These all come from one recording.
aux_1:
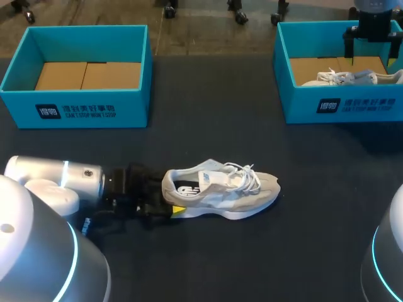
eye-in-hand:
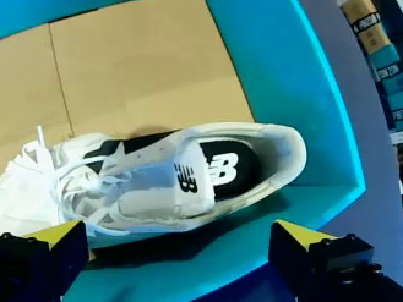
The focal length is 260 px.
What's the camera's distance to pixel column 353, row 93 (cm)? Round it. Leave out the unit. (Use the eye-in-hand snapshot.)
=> 40
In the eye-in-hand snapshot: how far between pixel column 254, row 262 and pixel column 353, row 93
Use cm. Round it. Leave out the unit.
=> 38
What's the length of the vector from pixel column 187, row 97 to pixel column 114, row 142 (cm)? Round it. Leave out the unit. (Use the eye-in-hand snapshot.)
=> 11
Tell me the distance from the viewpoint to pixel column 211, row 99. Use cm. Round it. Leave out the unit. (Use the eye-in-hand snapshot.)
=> 31
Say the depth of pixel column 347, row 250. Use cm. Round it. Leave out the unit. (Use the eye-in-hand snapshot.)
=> 7
